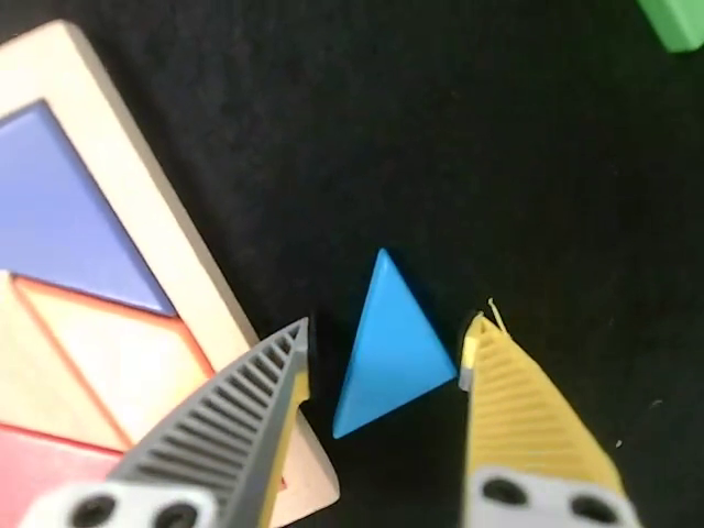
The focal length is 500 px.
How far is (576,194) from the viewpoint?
0.114 meters

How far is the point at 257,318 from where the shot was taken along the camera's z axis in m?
0.118

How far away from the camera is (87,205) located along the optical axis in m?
0.102

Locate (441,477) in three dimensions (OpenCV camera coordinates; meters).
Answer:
(0.027, 0.059, 0.135)

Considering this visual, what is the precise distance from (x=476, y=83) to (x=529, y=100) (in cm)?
1.2

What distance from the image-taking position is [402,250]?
0.115m

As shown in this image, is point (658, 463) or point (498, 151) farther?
point (658, 463)

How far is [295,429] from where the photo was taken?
120 mm

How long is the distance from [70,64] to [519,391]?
0.105 metres

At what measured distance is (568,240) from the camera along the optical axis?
0.117 m

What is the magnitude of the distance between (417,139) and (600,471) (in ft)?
0.230

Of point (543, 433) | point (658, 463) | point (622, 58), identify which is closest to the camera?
point (543, 433)

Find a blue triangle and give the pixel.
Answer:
(391, 347)

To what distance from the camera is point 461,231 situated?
0.115 meters

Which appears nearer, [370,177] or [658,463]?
[370,177]

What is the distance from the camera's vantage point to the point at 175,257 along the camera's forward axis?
0.106m

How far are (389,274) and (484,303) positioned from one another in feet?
0.088

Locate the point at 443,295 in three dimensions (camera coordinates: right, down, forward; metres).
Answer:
(0.025, 0.009, 0.119)
